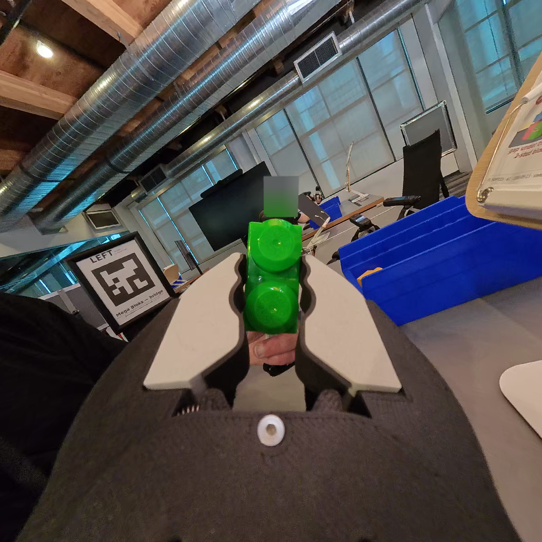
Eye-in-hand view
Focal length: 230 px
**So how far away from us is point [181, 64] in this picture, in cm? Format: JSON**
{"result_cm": 242.5}

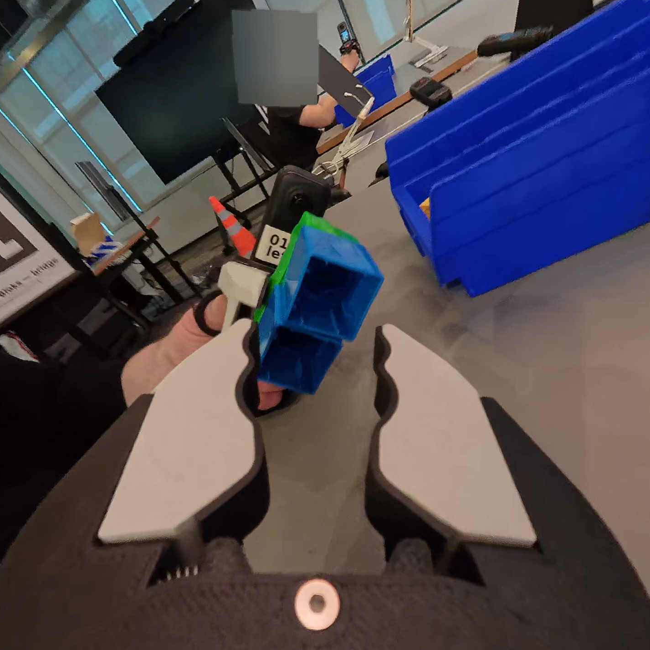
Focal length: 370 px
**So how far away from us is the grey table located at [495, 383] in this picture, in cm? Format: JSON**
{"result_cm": 22.9}

